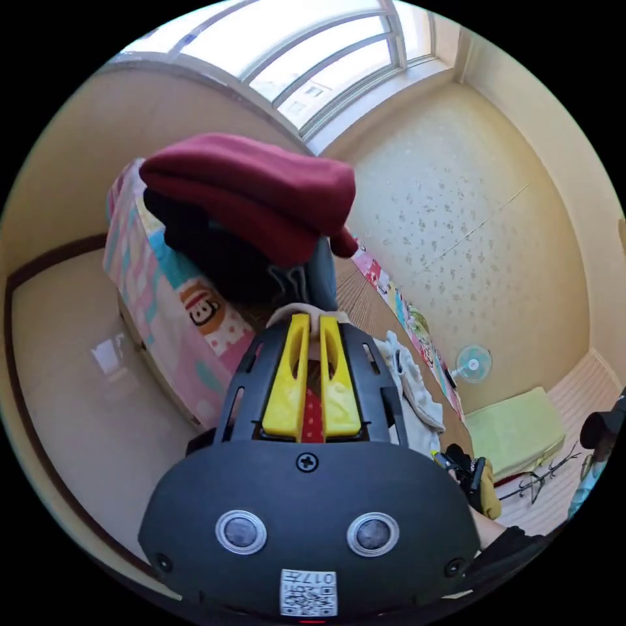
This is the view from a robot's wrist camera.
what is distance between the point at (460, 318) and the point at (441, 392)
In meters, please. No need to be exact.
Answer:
1.2
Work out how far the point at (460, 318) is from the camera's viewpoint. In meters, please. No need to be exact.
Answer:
2.0
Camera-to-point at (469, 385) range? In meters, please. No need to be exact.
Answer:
2.2
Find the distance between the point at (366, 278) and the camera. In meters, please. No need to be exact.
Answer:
1.4
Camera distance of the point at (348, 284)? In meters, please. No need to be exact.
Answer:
1.0
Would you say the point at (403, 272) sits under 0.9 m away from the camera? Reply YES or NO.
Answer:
NO
